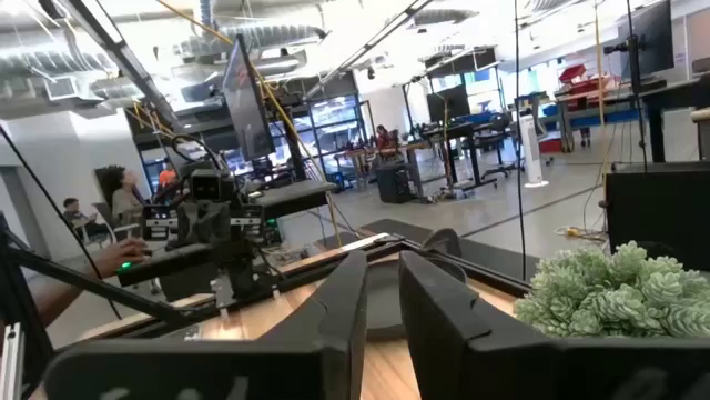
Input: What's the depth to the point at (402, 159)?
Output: about 19.2 ft
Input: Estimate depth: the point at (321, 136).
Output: about 19.8 ft
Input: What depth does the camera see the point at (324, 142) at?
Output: about 19.9 ft
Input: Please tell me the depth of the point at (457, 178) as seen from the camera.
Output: about 18.7 ft
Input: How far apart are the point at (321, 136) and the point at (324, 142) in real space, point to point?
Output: about 0.4 ft
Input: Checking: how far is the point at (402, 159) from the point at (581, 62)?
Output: about 9.3 ft
